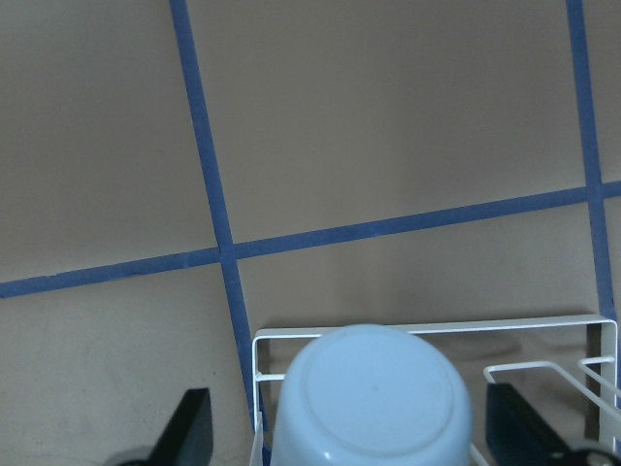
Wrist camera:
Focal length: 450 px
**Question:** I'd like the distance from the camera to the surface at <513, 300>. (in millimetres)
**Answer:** 290 millimetres, roughly.

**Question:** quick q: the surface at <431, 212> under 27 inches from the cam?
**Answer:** yes

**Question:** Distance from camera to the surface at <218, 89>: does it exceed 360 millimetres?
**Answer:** no

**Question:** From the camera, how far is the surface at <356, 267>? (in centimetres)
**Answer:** 28.6 centimetres or so.

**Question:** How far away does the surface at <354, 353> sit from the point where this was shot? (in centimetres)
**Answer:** 14.1 centimetres.

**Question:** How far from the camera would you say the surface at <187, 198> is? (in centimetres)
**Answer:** The camera is 28.0 centimetres from the surface at <187, 198>.

